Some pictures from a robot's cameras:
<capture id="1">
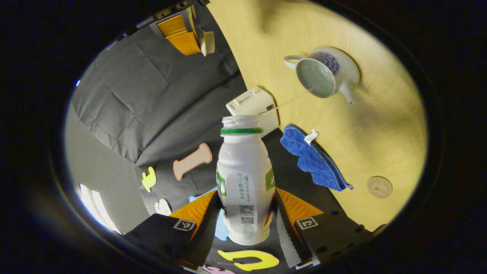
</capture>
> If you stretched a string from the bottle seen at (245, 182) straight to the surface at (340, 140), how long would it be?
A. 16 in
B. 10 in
B.
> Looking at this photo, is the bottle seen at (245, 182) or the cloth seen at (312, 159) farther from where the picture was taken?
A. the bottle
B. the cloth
B.
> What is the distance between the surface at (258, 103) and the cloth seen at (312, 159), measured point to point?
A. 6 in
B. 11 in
B.
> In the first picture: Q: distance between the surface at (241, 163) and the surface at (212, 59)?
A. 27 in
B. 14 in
A.
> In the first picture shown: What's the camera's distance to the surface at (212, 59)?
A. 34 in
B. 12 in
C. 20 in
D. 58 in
C.
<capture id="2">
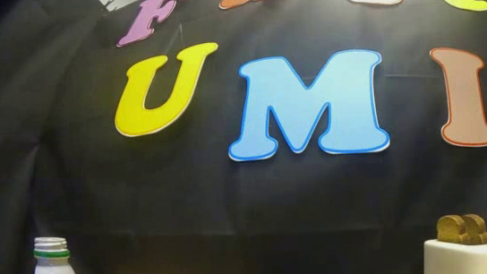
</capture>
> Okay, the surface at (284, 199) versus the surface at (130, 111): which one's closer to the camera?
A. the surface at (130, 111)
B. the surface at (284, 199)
B.
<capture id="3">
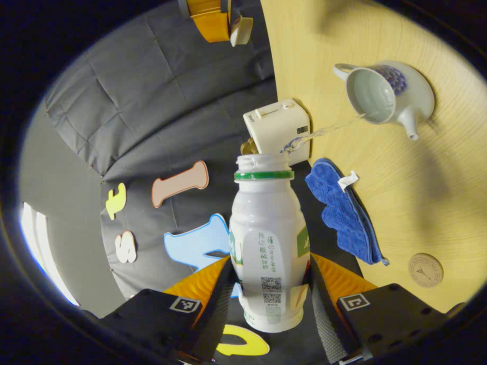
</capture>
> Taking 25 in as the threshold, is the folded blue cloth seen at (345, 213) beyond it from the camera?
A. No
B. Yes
A.
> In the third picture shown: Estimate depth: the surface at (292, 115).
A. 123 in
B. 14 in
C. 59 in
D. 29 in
B.
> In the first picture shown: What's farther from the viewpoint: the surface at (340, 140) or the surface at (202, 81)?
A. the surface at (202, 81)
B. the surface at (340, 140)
A.
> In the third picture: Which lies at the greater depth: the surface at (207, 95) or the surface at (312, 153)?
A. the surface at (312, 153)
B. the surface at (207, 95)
B.
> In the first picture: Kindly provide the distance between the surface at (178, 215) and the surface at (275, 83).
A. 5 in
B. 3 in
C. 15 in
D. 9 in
C.
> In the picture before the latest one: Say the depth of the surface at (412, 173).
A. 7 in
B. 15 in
B.
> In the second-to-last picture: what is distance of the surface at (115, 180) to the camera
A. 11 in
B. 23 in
B.
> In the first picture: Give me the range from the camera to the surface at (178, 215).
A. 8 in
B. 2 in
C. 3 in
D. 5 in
C.
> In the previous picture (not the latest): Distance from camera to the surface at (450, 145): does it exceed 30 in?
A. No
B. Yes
A.
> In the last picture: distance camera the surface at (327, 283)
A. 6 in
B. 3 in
B.
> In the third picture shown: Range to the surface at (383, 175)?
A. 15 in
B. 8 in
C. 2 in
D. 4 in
B.
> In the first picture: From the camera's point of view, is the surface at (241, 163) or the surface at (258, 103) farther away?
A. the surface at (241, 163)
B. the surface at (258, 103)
B.
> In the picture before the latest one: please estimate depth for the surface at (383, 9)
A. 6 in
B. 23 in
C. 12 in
B.
